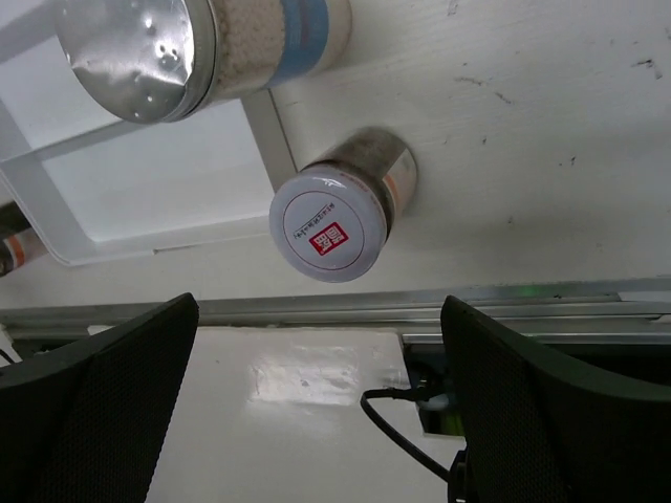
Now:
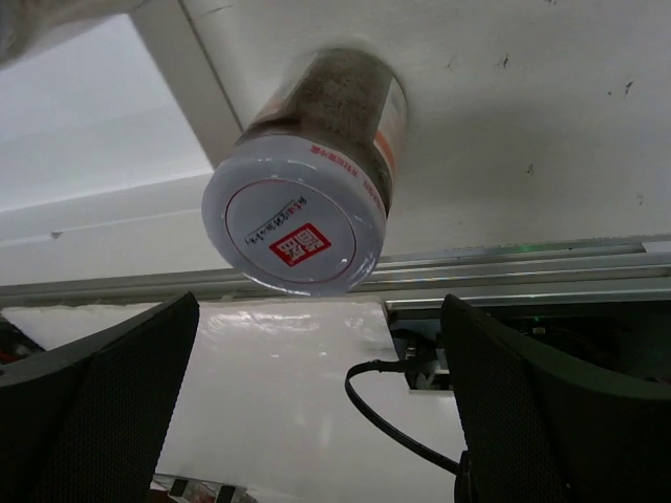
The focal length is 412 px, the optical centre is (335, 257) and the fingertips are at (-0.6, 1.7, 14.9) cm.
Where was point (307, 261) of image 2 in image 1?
[332, 251]
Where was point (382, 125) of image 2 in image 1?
[391, 172]
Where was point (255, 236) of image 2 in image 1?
[300, 231]
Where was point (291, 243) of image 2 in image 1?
[323, 237]
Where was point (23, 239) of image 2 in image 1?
[133, 252]
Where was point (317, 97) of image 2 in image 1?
[349, 151]
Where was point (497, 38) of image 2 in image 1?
[477, 125]
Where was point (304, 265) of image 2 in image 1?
[330, 254]
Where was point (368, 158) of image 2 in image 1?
[376, 186]
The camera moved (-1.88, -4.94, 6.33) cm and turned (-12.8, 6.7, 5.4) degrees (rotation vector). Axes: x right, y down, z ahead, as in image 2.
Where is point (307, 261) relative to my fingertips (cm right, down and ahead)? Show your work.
In image 1: (332, 251)
Lens distortion: small
Corrected for the turn = (332, 251) rotated by (12.8, -6.7, -5.4) degrees = (278, 159)
Disparity in y = 159 - 261 = -102 px
Pixels from centre = 159 - 257 = -98 px
Depth = (focal length * move down - pixels from centre * move ahead) / disparity = (412 * (-4.94) - (-98) * 6.33) / (-102) = (-2035.28 - (-620.34)) / (-102) = -1414.94 / (-102) = 13.9 cm
Right of the camera = (x - centre x) * depth / focal length = (307 - 335) * 13.9 / 412 = -0.9 cm
Down from the camera = (y - centre y) * depth / focal length = (261 - 257) * 13.9 / 412 = 0.1 cm
From the fingertips = (right, down, depth) - fingertips = (-0.9, 0.1, 13.9) - (-0.6, 1.7, 14.9) = (-0.3, -1.6, -1.0) cm
Between the fingers? maybe
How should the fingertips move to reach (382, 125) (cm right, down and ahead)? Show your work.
In image 1: (391, 172)
Lens distortion: small
Corrected for the turn = (391, 172) rotated by (12.8, -6.7, -5.4) degrees = (331, 68)
Disparity in y = 68 - 125 = -57 px
Pixels from centre = 68 - 257 = -189 px
Depth = (focal length * move down - pixels from centre * move ahead) / disparity = (412 * (-4.94) - (-189) * 6.33) / (-57) = (-2035.28 - (-1196.37)) / (-57) = -838.91 / (-57) = 14.7 cm
Right of the camera = (x - centre x) * depth / focal length = (382 - 335) * 14.7 / 412 = 1.7 cm
Down from the camera = (y - centre y) * depth / focal length = (125 - 257) * 14.7 / 412 = -4.7 cm
From the fingertips = (right, down, depth) - fingertips = (1.7, -4.7, 14.7) - (-0.6, 1.7, 14.9) = (2.3, -6.4, -0.2) cm
Between the fingers? no
